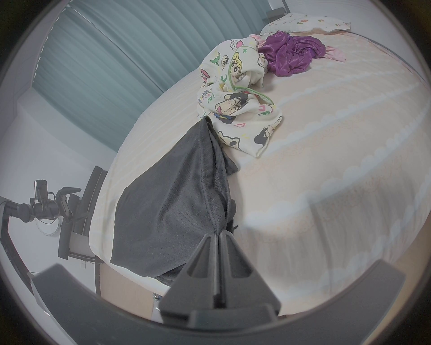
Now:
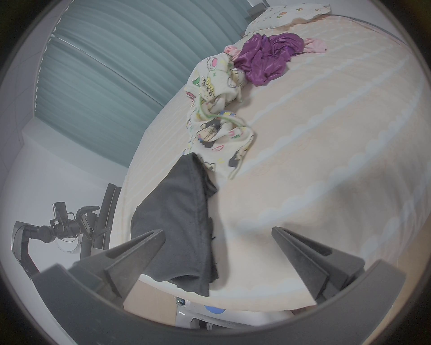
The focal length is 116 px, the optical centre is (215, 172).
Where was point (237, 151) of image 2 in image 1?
[266, 129]
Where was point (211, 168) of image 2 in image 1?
[233, 144]
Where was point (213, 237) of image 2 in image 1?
[235, 226]
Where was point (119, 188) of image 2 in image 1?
[105, 172]
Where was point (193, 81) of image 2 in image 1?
[211, 60]
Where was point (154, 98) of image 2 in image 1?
[156, 83]
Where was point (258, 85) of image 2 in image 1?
[280, 75]
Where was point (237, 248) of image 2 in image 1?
[268, 240]
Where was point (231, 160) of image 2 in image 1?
[258, 137]
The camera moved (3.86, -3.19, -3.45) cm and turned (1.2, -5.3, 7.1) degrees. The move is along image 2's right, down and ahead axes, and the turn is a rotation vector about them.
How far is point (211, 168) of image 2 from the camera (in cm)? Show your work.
In image 1: (233, 144)
Lens distortion: small
Corrected for the turn = (233, 144) rotated by (-1.2, 5.3, -7.1) degrees = (241, 143)
Shift in x = 241 - 211 = 30 px
Pixels from centre = 241 - 215 = 26 px
Depth = (focal length * move right - pixels from centre * move ahead) / shift = (116 * 3.86 - 26 * (-3.45)) / 30 = (447.76 - (-89.7)) / 30 = 537.46 / 30 = 17.9 cm
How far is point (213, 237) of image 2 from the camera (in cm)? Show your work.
In image 1: (235, 226)
Lens distortion: too large to triangulate
Depth by eye: about 14.6 cm
